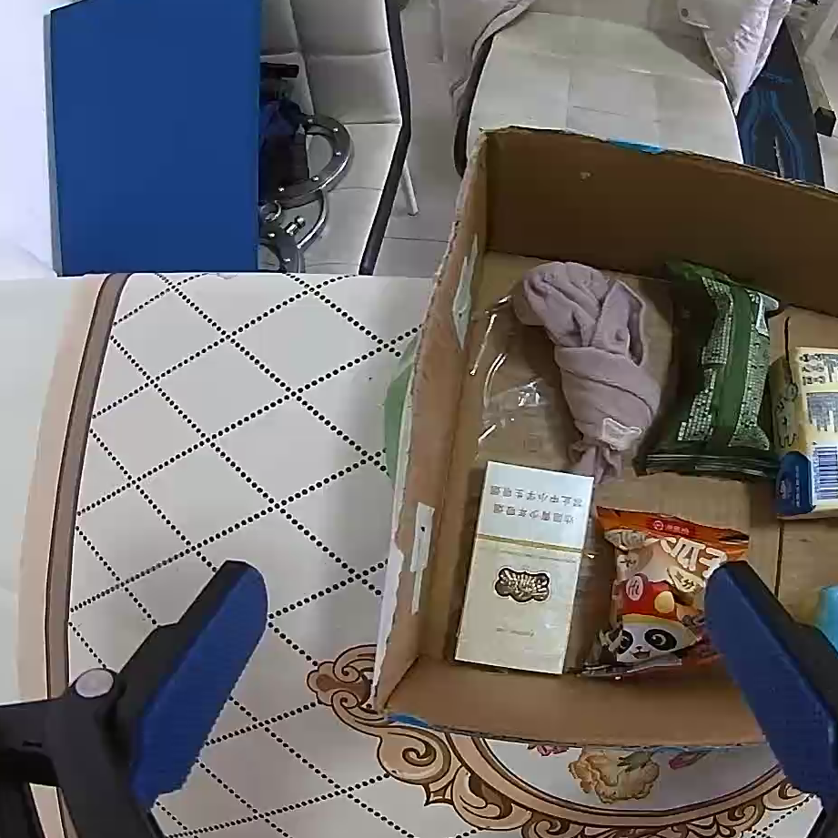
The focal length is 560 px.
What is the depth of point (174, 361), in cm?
32.4
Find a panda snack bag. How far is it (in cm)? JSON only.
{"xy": [652, 596], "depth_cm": 23.5}
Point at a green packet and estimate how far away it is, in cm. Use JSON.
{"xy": [721, 378], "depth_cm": 27.0}
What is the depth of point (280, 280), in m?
0.337
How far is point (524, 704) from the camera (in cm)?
21.0
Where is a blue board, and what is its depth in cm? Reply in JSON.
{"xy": [156, 123], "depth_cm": 52.5}
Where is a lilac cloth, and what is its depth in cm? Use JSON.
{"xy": [593, 350], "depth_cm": 27.1}
